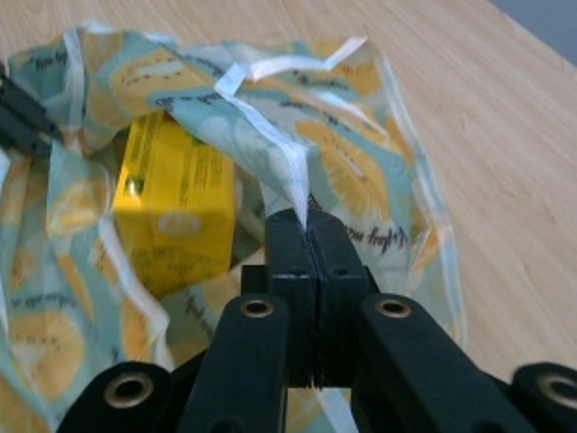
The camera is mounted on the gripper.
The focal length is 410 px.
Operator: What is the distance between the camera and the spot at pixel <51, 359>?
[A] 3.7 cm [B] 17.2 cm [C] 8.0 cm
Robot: [B] 17.2 cm
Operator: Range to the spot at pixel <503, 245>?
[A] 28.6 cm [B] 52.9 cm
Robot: [A] 28.6 cm
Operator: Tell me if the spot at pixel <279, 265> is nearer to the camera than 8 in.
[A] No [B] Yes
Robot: [B] Yes
